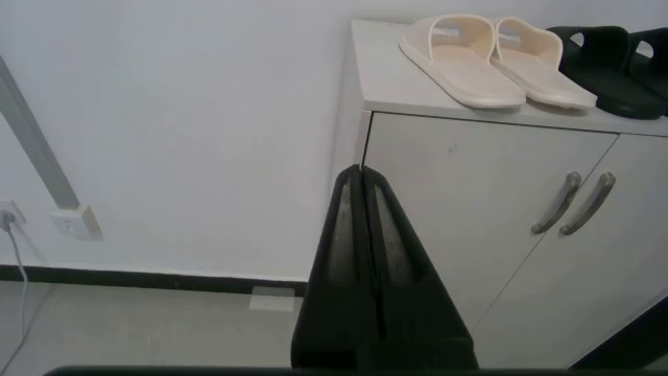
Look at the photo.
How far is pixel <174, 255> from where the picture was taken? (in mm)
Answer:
925
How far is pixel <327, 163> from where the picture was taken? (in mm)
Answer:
737
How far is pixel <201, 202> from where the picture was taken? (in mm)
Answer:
804
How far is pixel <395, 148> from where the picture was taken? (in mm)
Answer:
358
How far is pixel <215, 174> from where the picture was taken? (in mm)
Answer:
755
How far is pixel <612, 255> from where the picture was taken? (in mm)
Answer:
497
